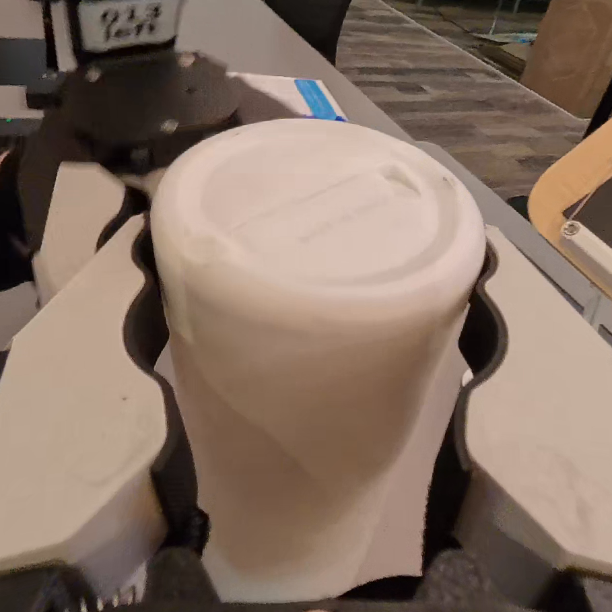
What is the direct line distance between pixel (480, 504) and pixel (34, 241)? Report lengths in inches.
6.7 in
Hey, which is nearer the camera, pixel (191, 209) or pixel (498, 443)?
Pixel (498, 443)
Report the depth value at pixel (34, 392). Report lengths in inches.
3.2 in
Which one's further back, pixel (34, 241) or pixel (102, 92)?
Pixel (102, 92)
